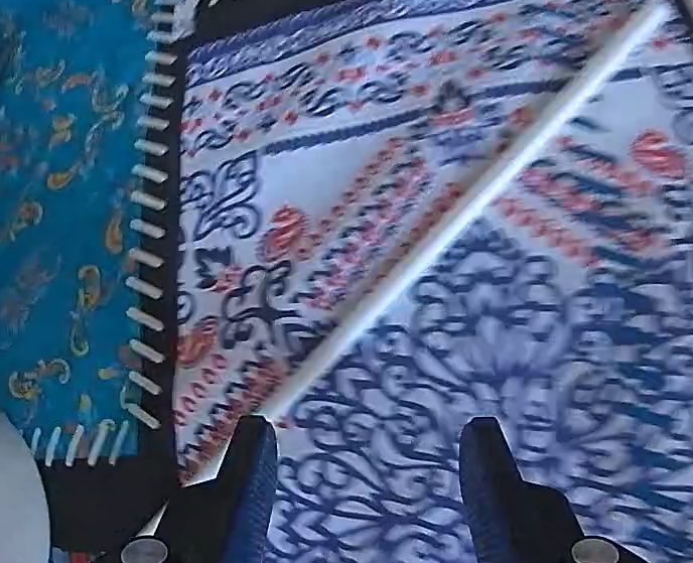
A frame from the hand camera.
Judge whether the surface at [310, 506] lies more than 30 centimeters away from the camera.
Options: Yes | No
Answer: No
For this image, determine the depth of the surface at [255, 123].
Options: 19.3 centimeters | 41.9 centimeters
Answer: 19.3 centimeters
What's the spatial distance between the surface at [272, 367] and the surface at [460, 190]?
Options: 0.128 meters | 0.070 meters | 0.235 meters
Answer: 0.070 meters
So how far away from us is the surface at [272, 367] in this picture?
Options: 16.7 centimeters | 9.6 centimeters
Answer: 16.7 centimeters
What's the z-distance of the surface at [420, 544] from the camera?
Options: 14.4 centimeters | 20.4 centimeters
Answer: 14.4 centimeters
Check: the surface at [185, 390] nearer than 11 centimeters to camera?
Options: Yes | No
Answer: No
